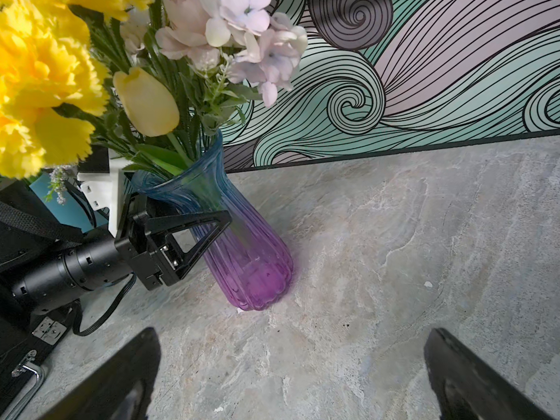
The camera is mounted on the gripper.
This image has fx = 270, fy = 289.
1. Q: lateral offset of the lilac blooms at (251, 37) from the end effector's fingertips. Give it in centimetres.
2.9 left
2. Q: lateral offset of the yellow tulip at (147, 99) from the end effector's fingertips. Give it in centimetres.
10.0 left
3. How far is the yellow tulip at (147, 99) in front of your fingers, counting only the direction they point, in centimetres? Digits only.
13.0
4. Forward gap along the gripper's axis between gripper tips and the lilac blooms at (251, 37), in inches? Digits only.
6.2
